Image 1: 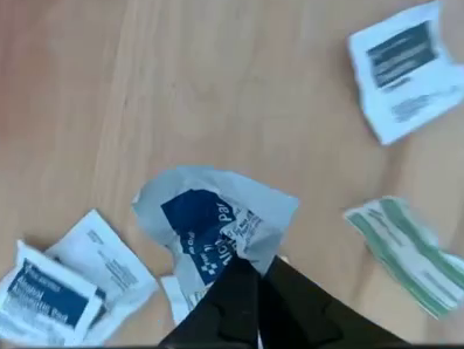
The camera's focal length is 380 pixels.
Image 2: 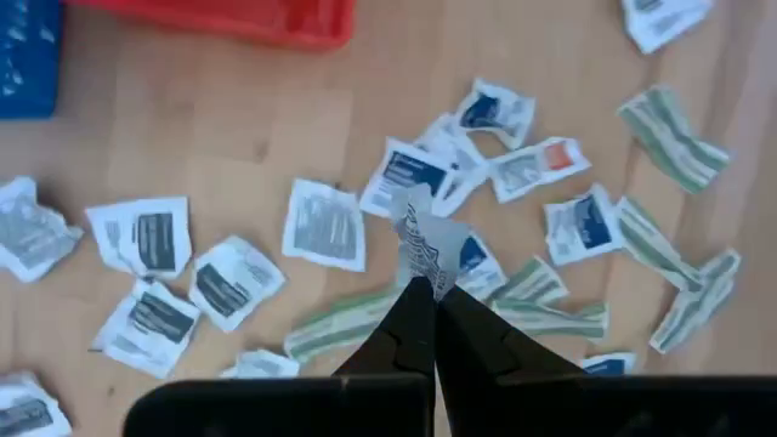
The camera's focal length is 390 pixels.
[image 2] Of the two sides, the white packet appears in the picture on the left.
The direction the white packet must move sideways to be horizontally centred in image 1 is left.
